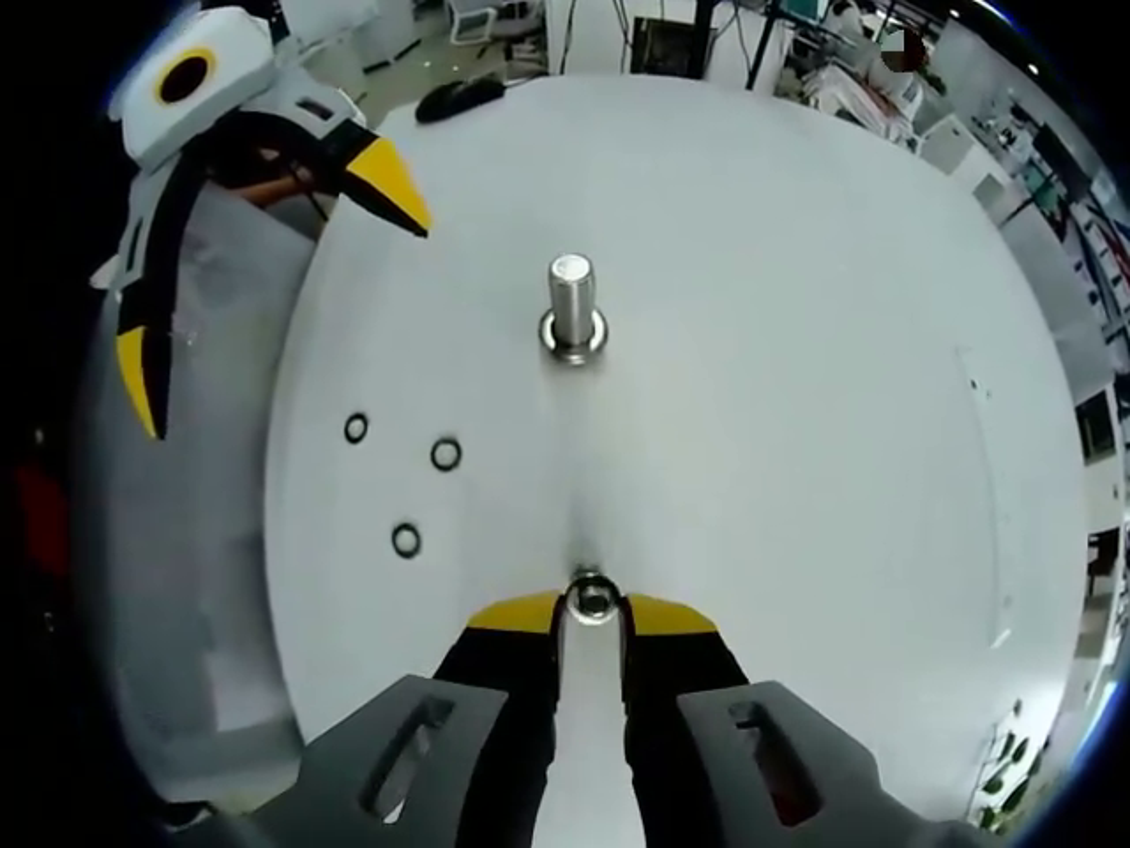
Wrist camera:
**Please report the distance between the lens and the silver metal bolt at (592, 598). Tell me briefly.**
Somewhere near 5 in.

